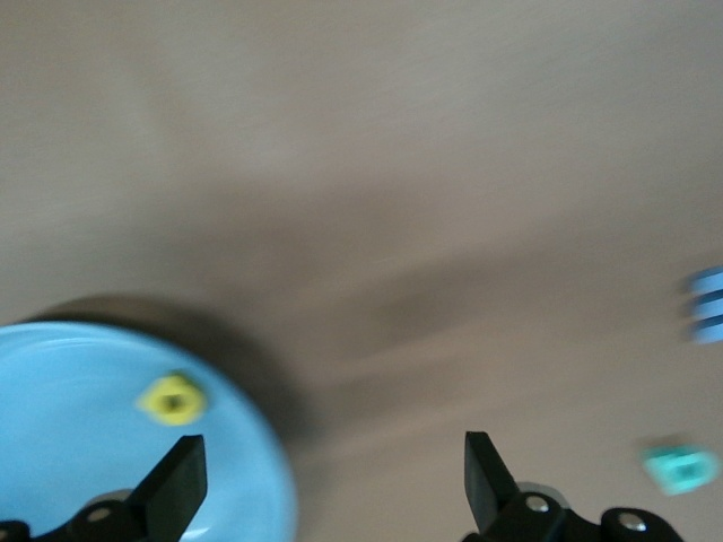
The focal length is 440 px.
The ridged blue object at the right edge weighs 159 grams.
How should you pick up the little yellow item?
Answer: Close the fingers gently on its sides from above, without pressing down on what's beneath it.
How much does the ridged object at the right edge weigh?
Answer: 159 grams
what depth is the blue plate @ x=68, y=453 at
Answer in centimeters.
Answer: 23.2
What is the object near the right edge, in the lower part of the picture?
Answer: A small teal piece with a rounded end
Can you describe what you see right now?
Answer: I see a slightly blurry view of a pale surface with a round blue dish holding a small yellow piece, a teal piece and a ridged blue object off to the right, and two black gripper fingers at the bottom.
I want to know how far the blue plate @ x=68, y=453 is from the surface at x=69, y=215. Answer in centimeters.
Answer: 13.0
